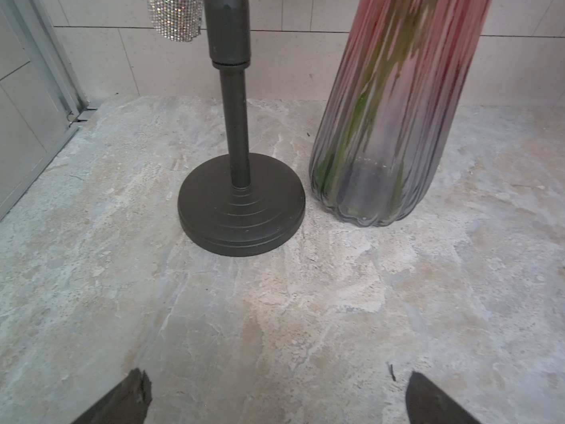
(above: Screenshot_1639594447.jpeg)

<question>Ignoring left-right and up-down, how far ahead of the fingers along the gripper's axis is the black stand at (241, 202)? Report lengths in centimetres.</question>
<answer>14.7</answer>
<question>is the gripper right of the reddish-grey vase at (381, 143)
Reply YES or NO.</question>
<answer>NO.</answer>
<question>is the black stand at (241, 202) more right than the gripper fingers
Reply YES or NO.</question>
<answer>NO.</answer>
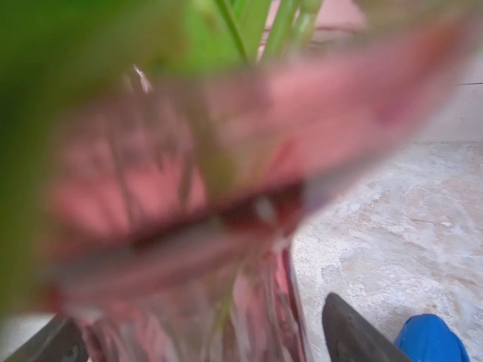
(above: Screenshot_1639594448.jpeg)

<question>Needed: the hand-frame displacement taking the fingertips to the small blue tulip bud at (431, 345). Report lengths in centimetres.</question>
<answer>13.2 to the right; 8.1 down; 2.5 forward</answer>
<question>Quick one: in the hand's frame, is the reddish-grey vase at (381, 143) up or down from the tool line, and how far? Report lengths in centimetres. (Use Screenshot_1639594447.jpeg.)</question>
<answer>4.8 up</answer>
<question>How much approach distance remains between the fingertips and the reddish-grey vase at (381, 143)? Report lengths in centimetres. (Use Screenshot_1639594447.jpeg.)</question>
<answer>13.0</answer>
